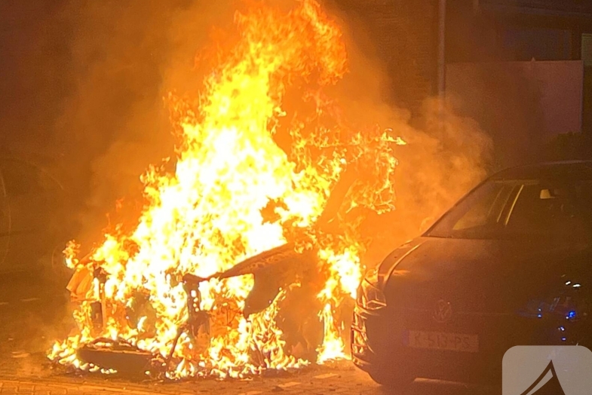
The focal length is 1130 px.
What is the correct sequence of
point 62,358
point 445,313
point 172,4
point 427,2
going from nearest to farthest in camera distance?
1. point 445,313
2. point 62,358
3. point 427,2
4. point 172,4

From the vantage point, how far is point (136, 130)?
18.1 meters

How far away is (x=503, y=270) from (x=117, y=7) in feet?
41.1

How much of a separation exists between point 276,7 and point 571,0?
8.41 m

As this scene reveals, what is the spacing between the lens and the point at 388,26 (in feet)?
48.3

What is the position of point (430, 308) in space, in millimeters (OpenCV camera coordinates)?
(923, 761, 7720)

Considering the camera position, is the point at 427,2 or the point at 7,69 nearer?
the point at 427,2

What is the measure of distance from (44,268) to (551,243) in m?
7.79

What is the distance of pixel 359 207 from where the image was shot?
420 inches

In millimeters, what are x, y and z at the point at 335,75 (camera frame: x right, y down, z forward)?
(416, -1276, 11777)

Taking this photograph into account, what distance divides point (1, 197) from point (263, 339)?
564 centimetres

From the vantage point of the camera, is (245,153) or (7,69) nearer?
(245,153)

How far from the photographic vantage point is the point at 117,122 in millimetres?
18264

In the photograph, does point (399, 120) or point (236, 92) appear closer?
point (236, 92)

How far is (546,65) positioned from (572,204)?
233 inches

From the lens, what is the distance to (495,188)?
9.27m

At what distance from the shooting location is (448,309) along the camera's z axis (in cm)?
762

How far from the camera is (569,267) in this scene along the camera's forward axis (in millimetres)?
7530

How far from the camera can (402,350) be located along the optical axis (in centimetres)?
786

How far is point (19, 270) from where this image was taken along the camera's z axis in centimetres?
1393

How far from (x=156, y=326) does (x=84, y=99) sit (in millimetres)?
10583

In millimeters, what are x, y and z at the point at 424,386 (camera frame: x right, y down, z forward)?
(994, 1465, 8747)

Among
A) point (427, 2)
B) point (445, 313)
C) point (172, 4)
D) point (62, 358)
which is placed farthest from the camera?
point (172, 4)
